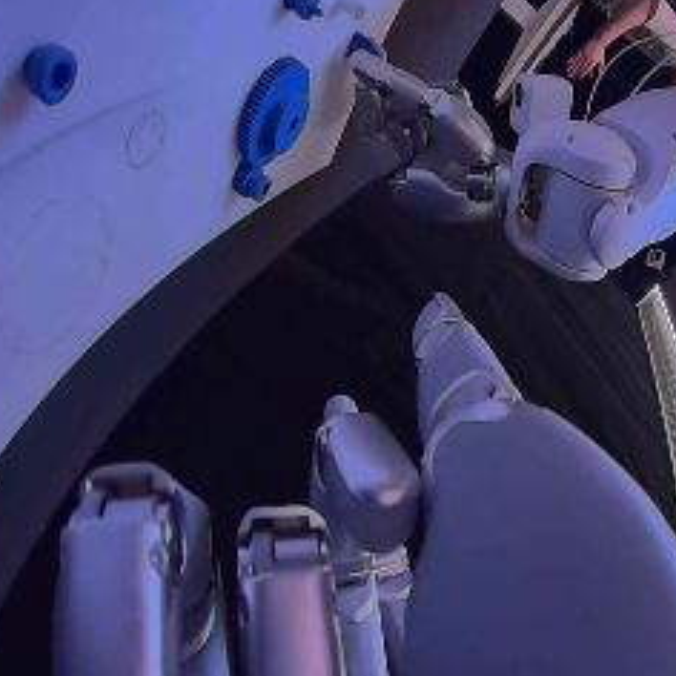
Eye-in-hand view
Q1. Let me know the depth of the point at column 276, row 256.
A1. It's roughly 19.3in from the lens.

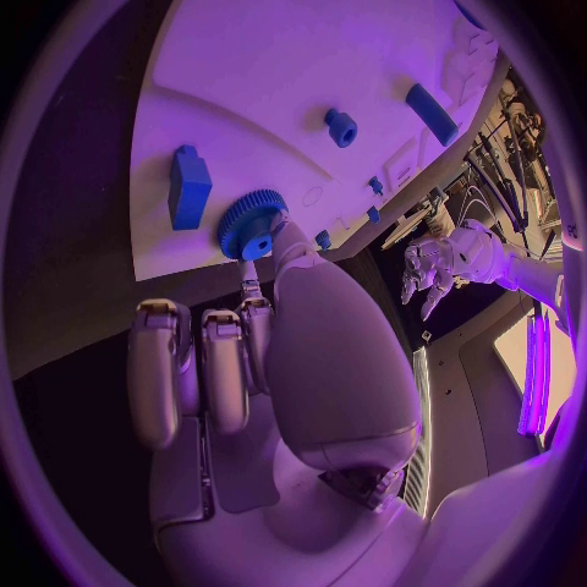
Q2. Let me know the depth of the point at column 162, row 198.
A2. It's roughly 2.7in from the lens.

